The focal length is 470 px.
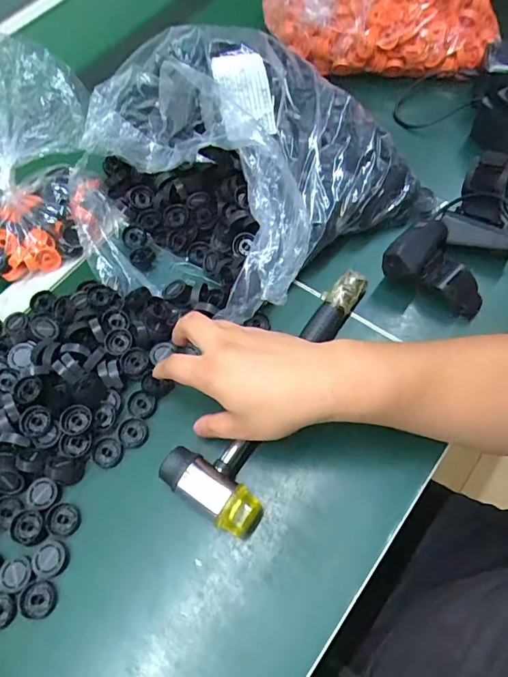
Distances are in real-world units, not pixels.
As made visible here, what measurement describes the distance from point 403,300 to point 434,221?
0.080m

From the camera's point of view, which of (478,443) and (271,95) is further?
(271,95)

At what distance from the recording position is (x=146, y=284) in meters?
0.482

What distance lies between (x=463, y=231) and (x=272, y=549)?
0.327m

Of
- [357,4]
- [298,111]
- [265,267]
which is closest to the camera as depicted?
[265,267]

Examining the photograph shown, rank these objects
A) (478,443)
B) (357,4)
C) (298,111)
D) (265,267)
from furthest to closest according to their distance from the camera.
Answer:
1. (357,4)
2. (298,111)
3. (265,267)
4. (478,443)

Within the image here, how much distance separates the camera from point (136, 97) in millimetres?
465

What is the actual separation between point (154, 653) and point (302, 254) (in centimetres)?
31.7

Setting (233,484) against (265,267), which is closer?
(233,484)

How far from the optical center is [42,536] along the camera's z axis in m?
0.370

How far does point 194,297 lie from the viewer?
1.470 feet

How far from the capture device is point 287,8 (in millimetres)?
600

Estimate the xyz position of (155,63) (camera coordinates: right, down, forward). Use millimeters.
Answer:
(-96, -267, 459)

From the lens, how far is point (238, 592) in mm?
344

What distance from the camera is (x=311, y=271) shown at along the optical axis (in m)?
0.466

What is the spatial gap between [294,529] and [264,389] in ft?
0.387

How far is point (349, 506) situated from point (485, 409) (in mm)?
124

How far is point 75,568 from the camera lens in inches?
14.46

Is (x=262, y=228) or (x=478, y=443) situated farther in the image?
(x=262, y=228)

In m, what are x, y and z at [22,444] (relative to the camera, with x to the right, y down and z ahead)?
(-0.193, 0.088, 0.394)

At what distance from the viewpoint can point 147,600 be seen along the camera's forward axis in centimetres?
35.4

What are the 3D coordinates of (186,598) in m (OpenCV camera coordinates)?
(-0.049, 0.190, 0.347)

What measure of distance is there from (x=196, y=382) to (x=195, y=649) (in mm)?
185
